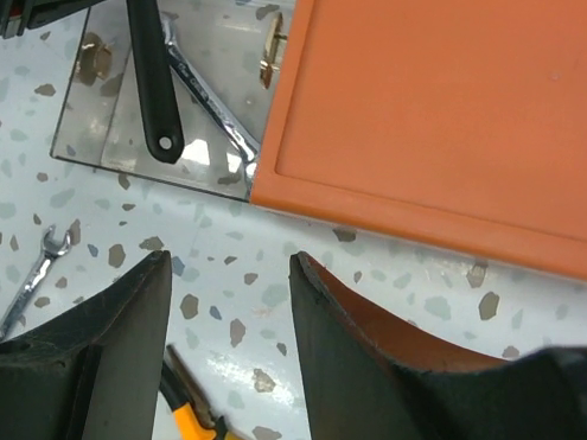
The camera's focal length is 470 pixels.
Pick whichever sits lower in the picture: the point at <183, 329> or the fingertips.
In the picture, the point at <183, 329> appears lower than the fingertips.
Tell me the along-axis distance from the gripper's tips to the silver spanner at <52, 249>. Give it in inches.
I'd say 5.2 inches.
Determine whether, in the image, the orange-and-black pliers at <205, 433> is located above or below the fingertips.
The orange-and-black pliers at <205, 433> appears below the fingertips in the image.
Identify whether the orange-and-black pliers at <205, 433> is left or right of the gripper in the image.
The answer is left.
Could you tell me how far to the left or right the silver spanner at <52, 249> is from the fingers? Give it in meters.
I'd say 0.145 meters left.
